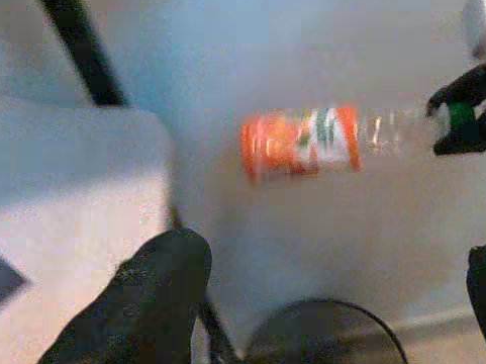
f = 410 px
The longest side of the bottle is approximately 17.0 cm.
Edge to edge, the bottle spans 5.3 cm.
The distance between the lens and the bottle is 33.5 cm.
